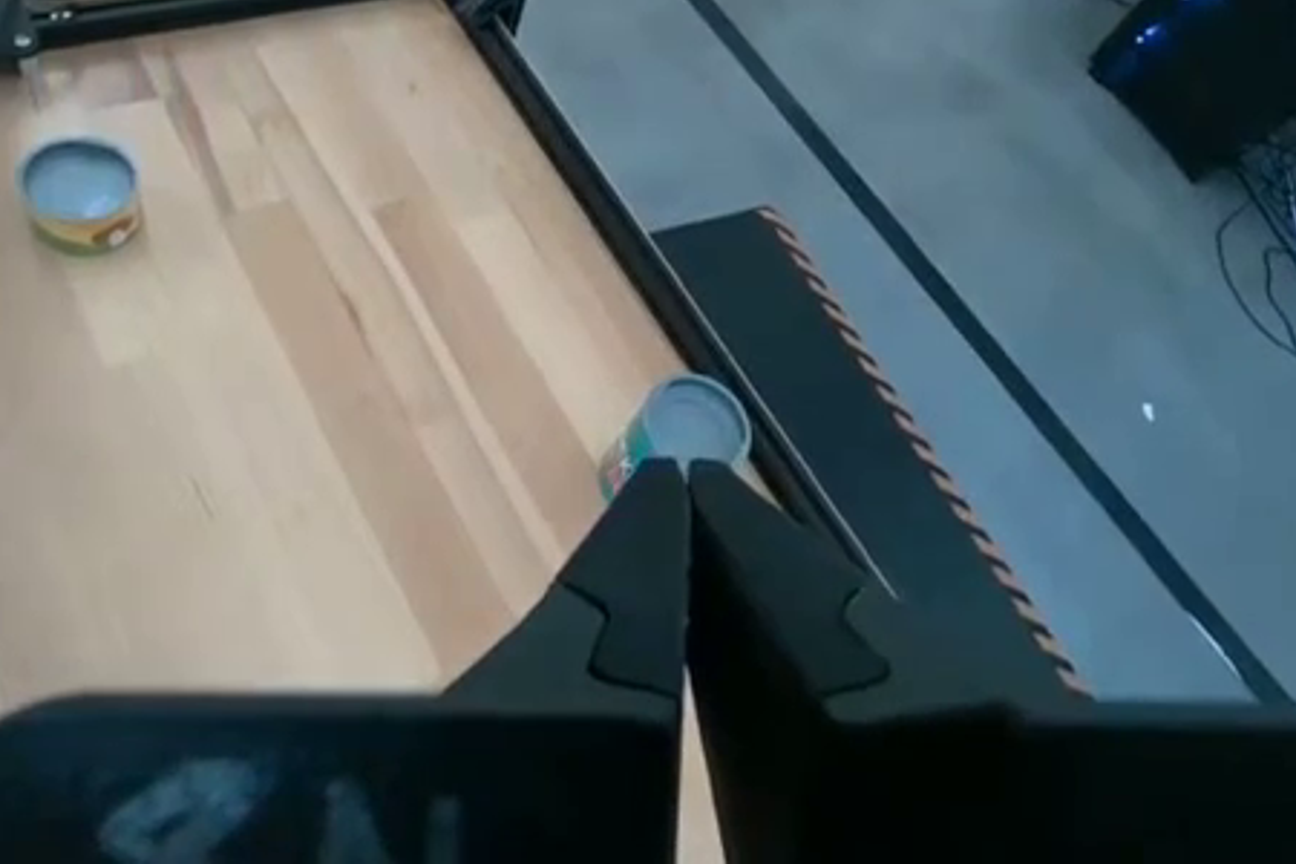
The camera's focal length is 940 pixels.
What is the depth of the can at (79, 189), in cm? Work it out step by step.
Physical span ≈ 7.1 cm
Opposite edges: (74, 140), (87, 255)
Span in pixels = √((87 - 74)² + (255 - 140)²) = 116 px
Distance = focal length · physical span / span in pixels = 940 · 7.1 / 116 = 57.5 cm
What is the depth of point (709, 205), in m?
1.961
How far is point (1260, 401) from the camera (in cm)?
217.9
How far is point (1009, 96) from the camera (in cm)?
251.4
